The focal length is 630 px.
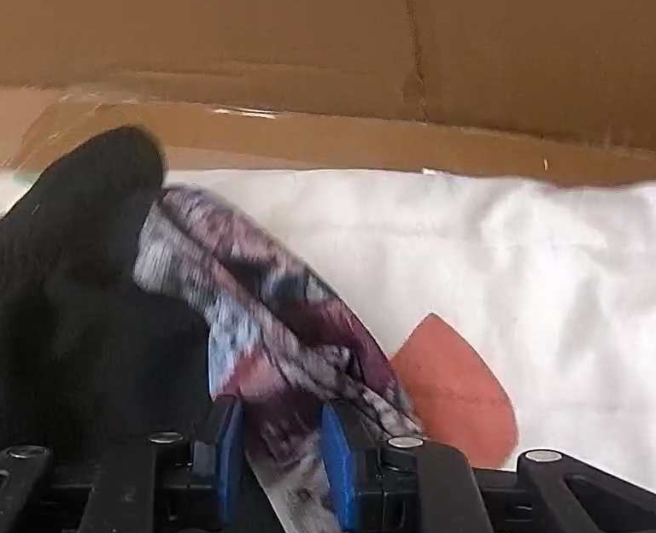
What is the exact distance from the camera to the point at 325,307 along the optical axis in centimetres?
16.3

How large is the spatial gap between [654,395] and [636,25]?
0.122 meters

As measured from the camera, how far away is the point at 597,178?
225mm

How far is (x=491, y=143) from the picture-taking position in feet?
0.815

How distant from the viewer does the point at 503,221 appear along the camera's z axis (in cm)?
20.4

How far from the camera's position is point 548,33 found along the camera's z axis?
207mm

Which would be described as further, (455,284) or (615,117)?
(615,117)

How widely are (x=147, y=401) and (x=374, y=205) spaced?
102 millimetres

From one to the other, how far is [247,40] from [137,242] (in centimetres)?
12.4

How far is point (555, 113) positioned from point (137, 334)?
174 millimetres

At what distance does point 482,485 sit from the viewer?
3.39 inches

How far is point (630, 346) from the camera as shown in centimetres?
17.0

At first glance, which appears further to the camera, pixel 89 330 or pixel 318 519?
pixel 89 330

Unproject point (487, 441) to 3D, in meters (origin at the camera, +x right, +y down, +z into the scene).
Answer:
(0.044, 0.048, 0.166)

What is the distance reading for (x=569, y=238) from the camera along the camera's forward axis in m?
0.194

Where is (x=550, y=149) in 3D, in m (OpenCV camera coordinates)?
(0.089, -0.046, 0.240)

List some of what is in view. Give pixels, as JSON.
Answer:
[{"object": "floral panel", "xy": [290, 330]}]

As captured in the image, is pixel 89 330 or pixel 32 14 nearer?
pixel 89 330
